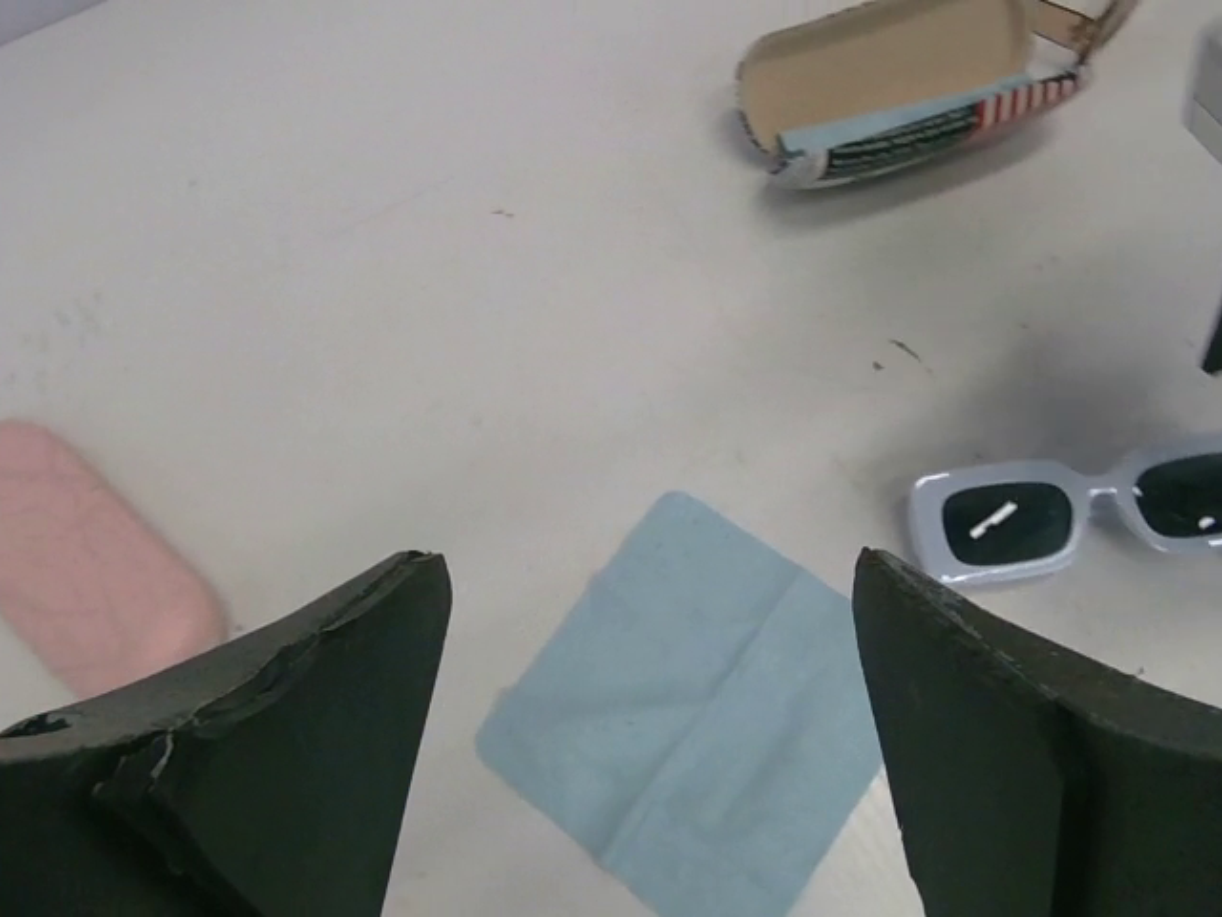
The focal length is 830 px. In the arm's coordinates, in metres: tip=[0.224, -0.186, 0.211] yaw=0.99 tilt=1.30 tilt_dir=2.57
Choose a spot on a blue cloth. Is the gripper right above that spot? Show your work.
Blue cloth: pixel (680, 730)
Spot straight below the gripper: (671, 712)
Gap right in the picture: about 0.003 m
Gap up in the picture: about -0.006 m
Picture right, in the arm's axes = (cos(yaw), sin(yaw)) = (cos(0.99), sin(0.99)) = (0.549, 0.836)
Picture up, in the arm's axes = (-sin(yaw), cos(yaw)) = (-0.836, 0.549)
Move = gap right * picture right + gap up * picture up = 0.003 * (0.549, 0.836) + (-0.006) * (-0.836, 0.549) = (0.007, -0.001) m
Goal = tip + move = (0.224, -0.186) + (0.007, -0.001) = (0.231, -0.187) m
Length of the move = sqrt(0.007^2 + (-0.001)^2) = 0.007 m
Lined up (within 0.02 m)? 0.007 < 0.02, so yes
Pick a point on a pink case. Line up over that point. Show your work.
Pink case: pixel (105, 602)
Spot straight below the gripper: (671, 712)
Gap right in the picture: about -0.224 m
Gap up in the picture: about 0.037 m
Picture right, in the arm's axes = (cos(yaw), sin(yaw)) = (cos(0.99), sin(0.99)) = (0.549, 0.836)
Picture up, in the arm's axes = (-sin(yaw), cos(yaw)) = (-0.836, 0.549)
Move = gap right * picture right + gap up * picture up = -0.224 * (0.549, 0.836) + 0.037 * (-0.836, 0.549) = (-0.154, -0.167) m
Goal = tip + move = (0.224, -0.186) + (-0.154, -0.167) = (0.070, -0.353) m
Length of the move = sqrt((-0.154)^2 + (-0.167)^2) = 0.227 m
Lined up to begin with (within 0.02 m)? 0.227 >= 0.02, so no
